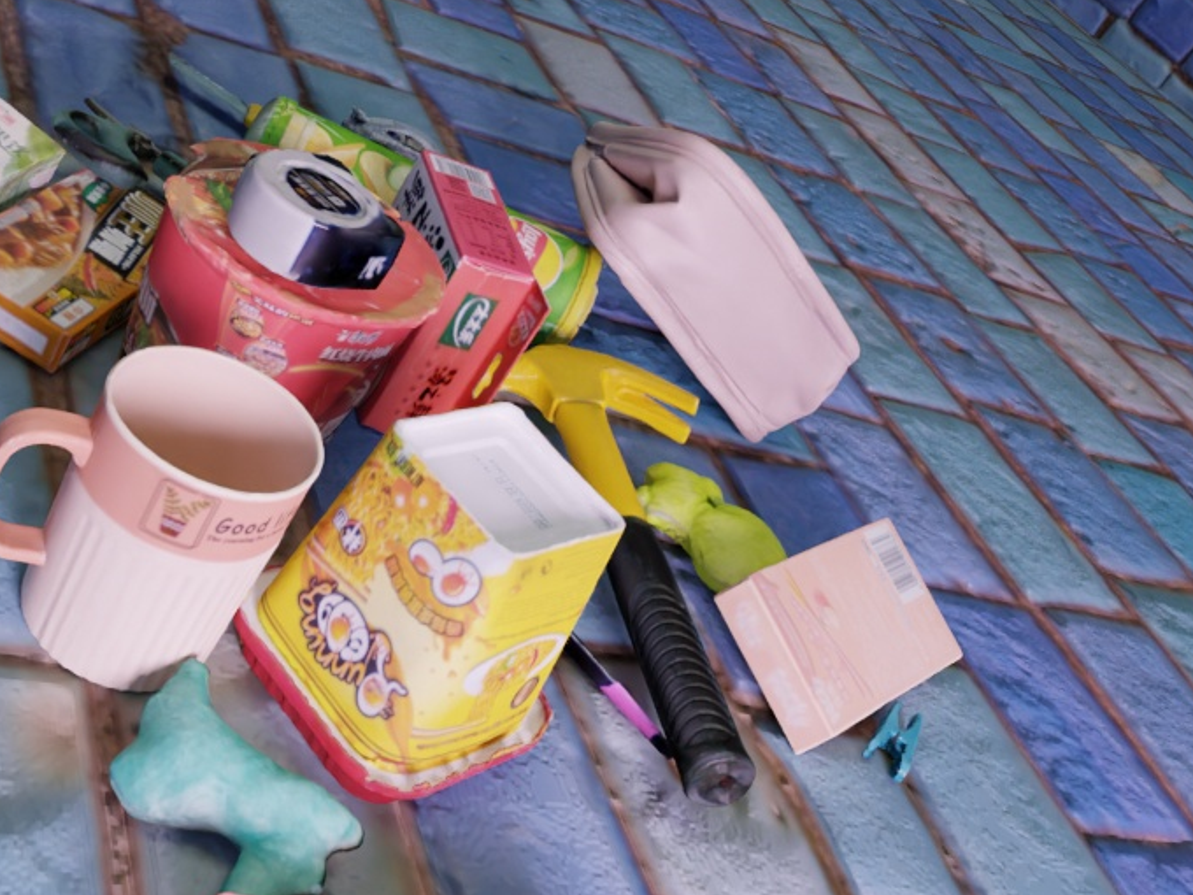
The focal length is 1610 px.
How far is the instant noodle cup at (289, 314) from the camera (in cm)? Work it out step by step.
Edge pixels: (164, 188), (438, 305)
Real size across the line of sight: about 13.9 cm
Size in the image = sqrt((438 - 164)^2 + (305 - 188)^2) = 298 px
Depth = focal length * real size / size in the image = 1610 * 13.9 / 298 = 75.1 cm
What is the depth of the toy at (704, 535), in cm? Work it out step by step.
Edge pixels: (653, 464), (752, 574)
Real size across the line of sight: about 7.9 cm
Size in the image = sqrt((752 - 653)^2 + (574 - 464)^2) = 148 px
Depth = focal length * real size / size in the image = 1610 * 7.9 / 148 = 85.9 cm
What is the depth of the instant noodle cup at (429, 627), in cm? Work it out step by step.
Edge pixels: (565, 460), (319, 760)
Real size across the line of sight: about 15.2 cm
Size in the image = sqrt((565 - 319)^2 + (760 - 460)^2) = 388 px
Depth = focal length * real size / size in the image = 1610 * 15.2 / 388 = 63.1 cm
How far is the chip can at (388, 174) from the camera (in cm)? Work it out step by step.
Edge pixels: (246, 106), (591, 313)
Real size across the line of sight: about 23.6 cm
Size in the image = sqrt((591 - 246)^2 + (313 - 106)^2) = 402 px
Depth = focal length * real size / size in the image = 1610 * 23.6 / 402 = 94.5 cm
